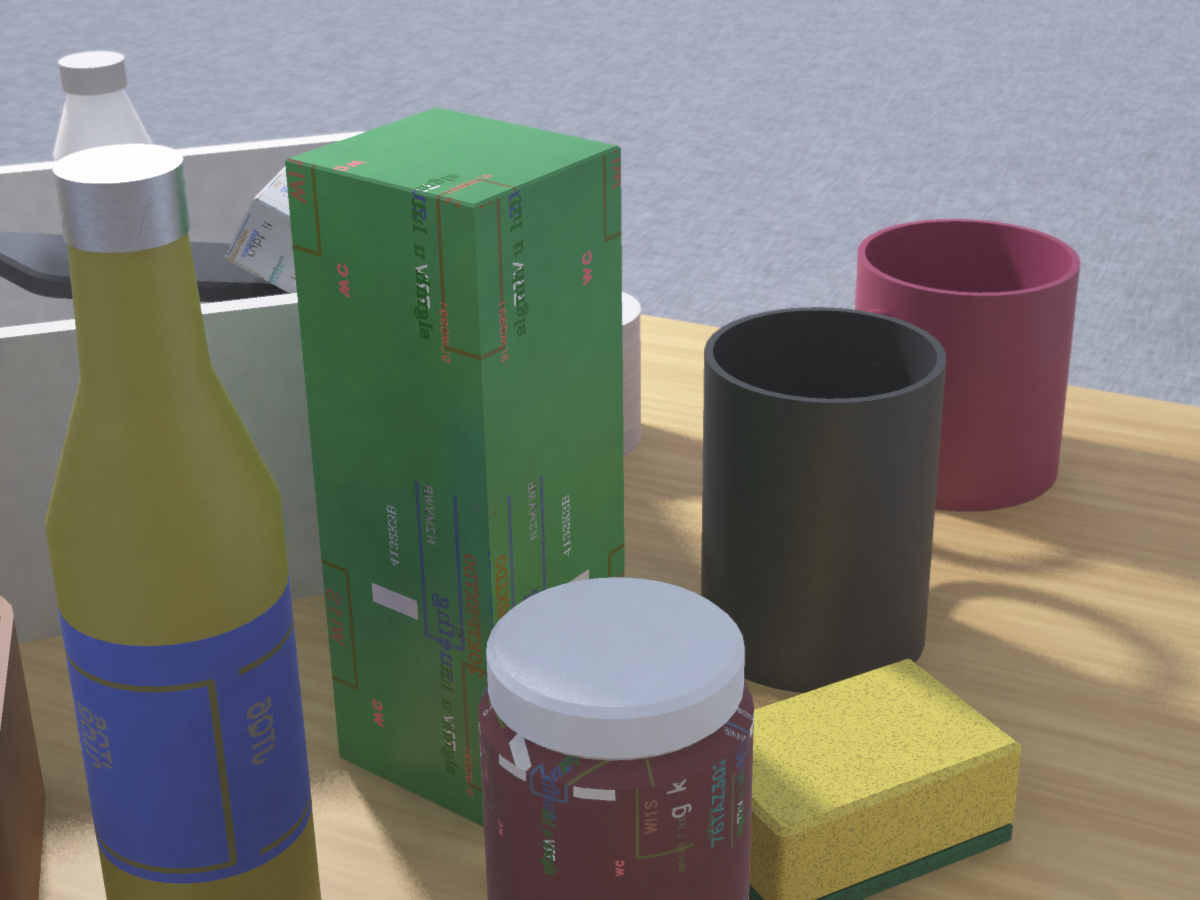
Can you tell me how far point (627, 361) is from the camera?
79.9 cm

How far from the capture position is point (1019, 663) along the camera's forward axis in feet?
2.18

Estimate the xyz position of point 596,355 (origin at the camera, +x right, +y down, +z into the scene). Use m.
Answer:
(-0.001, -0.028, 0.551)

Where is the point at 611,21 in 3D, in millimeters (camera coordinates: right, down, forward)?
(28, -1037, 4509)

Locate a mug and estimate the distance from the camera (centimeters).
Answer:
(821, 489), 61.3 centimeters

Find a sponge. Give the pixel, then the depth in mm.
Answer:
[874, 786], 540 mm

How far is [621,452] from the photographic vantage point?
576mm

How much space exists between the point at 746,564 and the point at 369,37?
155.13 inches

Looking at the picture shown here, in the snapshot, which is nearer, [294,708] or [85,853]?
[294,708]

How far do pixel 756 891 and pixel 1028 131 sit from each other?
329.0cm

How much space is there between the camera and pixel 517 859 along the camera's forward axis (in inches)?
18.02

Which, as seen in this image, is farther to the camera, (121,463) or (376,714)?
(376,714)

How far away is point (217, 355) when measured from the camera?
0.66m

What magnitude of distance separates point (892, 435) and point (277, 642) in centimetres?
22.4

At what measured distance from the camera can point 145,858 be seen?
0.50 metres

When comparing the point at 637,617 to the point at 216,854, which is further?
the point at 216,854

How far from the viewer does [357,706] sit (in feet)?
1.97

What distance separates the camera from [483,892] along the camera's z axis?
55.7cm

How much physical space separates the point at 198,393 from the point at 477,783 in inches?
6.95
